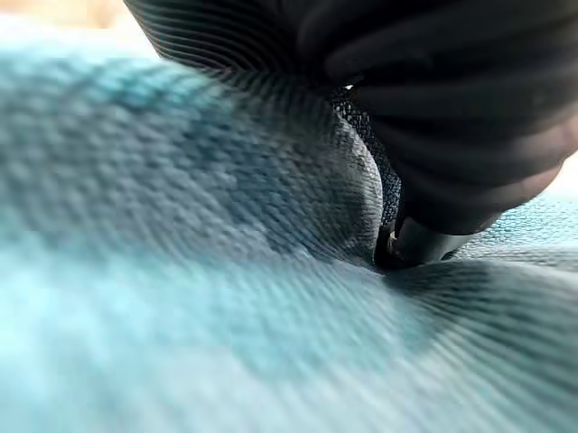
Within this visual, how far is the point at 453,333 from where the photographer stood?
6.3 cm

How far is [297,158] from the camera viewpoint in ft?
0.22

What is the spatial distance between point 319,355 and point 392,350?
0.02 meters

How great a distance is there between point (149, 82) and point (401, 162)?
55 mm

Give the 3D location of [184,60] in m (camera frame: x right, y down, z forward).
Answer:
(-0.029, -0.046, 0.075)

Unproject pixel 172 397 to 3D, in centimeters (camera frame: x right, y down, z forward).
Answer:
(-1.9, 2.6, 4.5)

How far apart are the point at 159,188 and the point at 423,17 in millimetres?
54

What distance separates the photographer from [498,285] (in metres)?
0.06

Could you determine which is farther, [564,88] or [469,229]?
[469,229]

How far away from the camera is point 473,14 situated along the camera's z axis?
0.138ft

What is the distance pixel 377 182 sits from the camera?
8.0 cm

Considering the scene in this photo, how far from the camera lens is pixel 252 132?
0.06 m

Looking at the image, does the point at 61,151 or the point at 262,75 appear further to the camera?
the point at 262,75

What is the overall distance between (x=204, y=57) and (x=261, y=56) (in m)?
0.01

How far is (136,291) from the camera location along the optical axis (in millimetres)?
48

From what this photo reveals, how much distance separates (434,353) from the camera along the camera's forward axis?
0.06 metres

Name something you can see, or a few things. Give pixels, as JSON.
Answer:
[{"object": "blue fabric", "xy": [180, 271]}]
